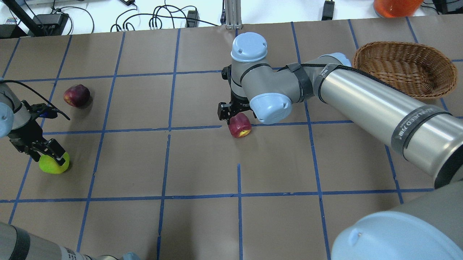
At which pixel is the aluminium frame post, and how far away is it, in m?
(232, 8), 0.974 m
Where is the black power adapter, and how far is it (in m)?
(328, 11), 1.156 m
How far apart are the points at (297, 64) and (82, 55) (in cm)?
95.6
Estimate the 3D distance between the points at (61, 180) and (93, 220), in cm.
18.8
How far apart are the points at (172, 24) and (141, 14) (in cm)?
18.7
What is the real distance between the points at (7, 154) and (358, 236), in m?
1.127
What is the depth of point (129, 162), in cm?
84.9
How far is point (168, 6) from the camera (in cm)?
125.3
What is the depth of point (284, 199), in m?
0.772
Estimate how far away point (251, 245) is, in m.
0.722
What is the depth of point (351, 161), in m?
0.810
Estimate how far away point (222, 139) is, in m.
0.867
